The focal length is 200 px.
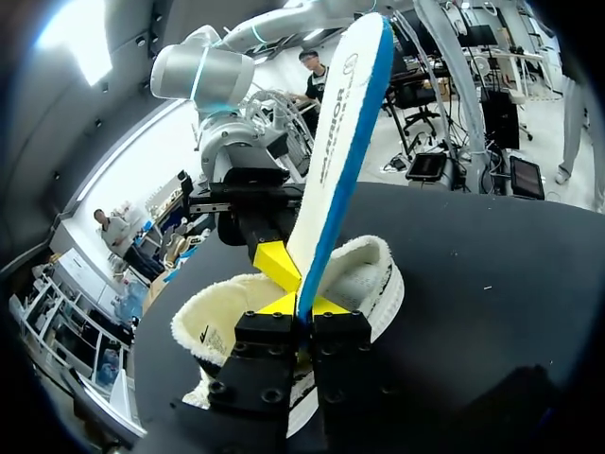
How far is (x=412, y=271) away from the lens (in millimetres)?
174

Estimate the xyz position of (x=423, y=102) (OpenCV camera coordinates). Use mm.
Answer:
(1267, -1280, 1575)

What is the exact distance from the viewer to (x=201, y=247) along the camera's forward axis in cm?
53.7

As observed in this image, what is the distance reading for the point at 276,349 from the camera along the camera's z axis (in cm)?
7.0

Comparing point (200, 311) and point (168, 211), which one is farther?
point (168, 211)

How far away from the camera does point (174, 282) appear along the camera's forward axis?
18.78 inches

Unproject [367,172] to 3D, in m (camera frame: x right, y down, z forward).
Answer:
(0.622, -0.493, 1.872)

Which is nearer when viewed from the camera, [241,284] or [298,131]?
[241,284]

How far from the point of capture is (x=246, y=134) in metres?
0.240

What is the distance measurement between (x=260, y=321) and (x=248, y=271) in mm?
256

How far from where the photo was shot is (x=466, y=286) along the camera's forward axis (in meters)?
0.128

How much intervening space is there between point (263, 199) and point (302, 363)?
5.59 inches

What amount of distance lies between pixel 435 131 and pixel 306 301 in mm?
2347

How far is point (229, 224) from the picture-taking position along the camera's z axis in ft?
0.668

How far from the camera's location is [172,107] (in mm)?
3180

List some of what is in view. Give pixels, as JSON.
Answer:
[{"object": "insole", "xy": [345, 142]}]

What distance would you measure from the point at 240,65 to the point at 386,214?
30.0 centimetres

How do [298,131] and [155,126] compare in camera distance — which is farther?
[155,126]
